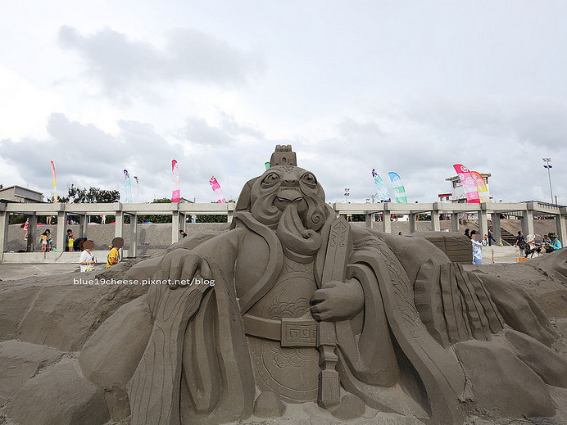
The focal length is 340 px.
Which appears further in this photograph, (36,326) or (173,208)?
(173,208)

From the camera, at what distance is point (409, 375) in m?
2.42

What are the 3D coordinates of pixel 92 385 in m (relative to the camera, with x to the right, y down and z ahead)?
(-1.20, 1.10, 2.17)

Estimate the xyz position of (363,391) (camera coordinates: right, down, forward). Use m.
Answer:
(0.55, 1.24, 2.34)

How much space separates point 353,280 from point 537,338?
1756mm

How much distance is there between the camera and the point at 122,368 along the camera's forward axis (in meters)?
2.23

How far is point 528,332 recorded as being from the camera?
289 centimetres

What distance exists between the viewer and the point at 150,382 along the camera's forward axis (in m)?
2.03

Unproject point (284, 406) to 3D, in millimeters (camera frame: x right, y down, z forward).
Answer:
(9, 1322, 2308)

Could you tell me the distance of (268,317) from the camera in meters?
2.58

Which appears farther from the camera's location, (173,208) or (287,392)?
(173,208)

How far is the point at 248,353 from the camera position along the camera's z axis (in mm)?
2473

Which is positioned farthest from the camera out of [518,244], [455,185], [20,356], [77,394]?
[455,185]

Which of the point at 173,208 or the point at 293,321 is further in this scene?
the point at 173,208

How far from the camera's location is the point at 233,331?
241cm

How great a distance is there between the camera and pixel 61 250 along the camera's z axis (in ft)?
49.6

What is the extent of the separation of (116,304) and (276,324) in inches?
56.6

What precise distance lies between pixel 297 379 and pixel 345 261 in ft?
3.12

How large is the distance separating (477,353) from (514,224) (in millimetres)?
31218

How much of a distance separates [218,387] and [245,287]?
0.72 meters

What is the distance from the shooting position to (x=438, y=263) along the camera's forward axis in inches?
113

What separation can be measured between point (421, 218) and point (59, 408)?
36.5 metres

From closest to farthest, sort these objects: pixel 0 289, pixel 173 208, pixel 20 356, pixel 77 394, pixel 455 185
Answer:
1. pixel 77 394
2. pixel 20 356
3. pixel 0 289
4. pixel 173 208
5. pixel 455 185
